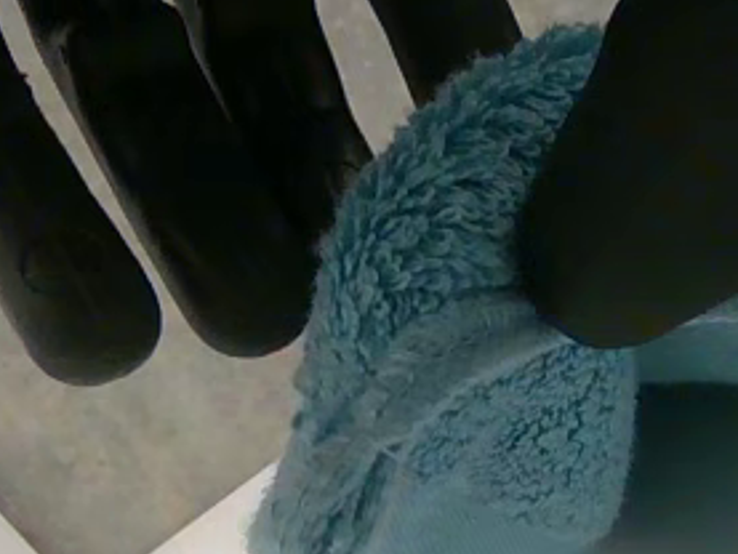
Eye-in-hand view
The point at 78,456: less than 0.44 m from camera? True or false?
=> false
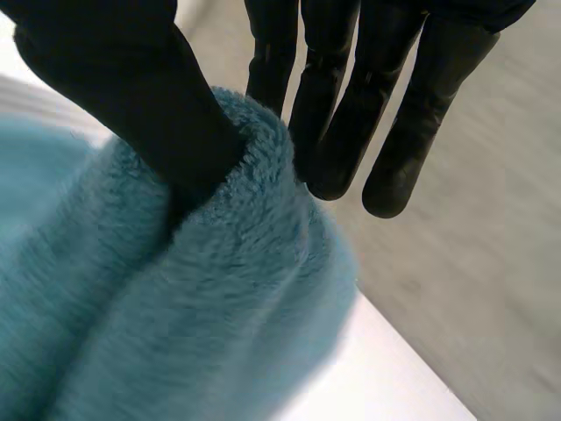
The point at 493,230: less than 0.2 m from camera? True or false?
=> false
